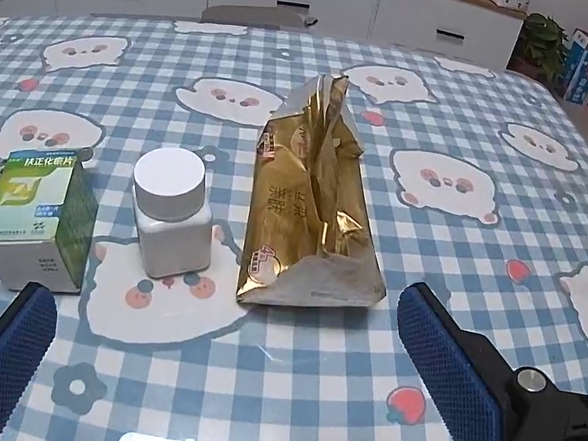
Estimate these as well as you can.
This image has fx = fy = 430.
the depth move for the gold foil pouch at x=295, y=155 to reach the white plastic bottle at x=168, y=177, relative to the camera, is closer
Carrying the white plastic bottle to the gold foil pouch means a horizontal move to the right in the frame.
